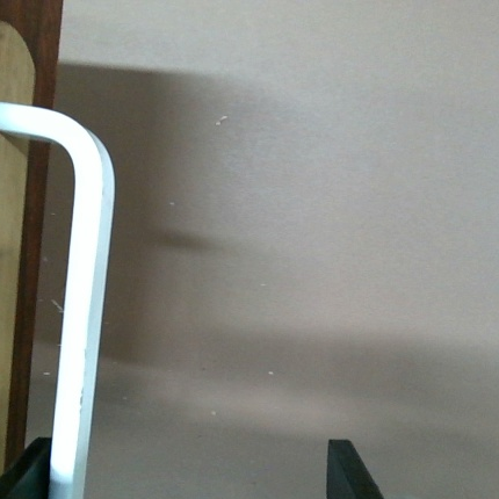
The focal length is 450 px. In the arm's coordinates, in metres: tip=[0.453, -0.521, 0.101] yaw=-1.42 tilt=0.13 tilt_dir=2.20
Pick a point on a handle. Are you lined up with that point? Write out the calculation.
Handle: pixel (81, 313)
Where the gripper would land: (229, 359)
Error right in the image ≈ -0.023 m
Error up in the image ≈ 0.061 m
Image right, in the arm's axes = (cos(yaw), sin(yaw)) = (cos(-1.42), sin(-1.42)) = (0.150, -0.989)
Image up, in the arm's axes = (-sin(yaw), cos(yaw)) = (0.989, 0.150)
Move = error right × image right + error up × image up = -0.023 × (0.150, -0.989) + 0.061 × (0.989, 0.150) = (0.057, 0.032) m
Goal = tip + move = (0.453, -0.521) + (0.057, 0.032) = (0.510, -0.489) m
Length of the move = √(0.057² + 0.032²) = 0.065 m
Lined up (within 0.02 m)? 0.065 ≥ 0.02, so no
